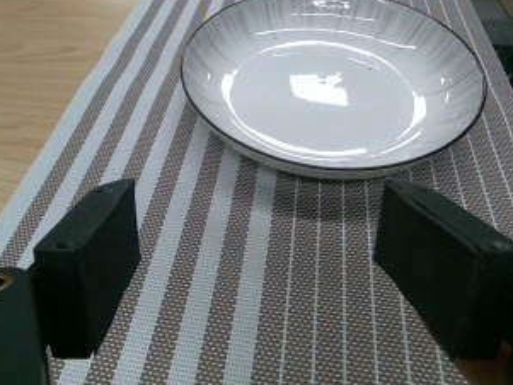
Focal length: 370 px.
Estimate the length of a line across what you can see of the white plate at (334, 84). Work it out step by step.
Real size: about 17.3 cm
Edge pixels: (184, 84), (484, 84)
Size in the image = 484 - 184 = 300 px
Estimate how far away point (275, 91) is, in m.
0.253
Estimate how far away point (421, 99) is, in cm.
23.8
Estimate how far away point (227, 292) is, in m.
0.174
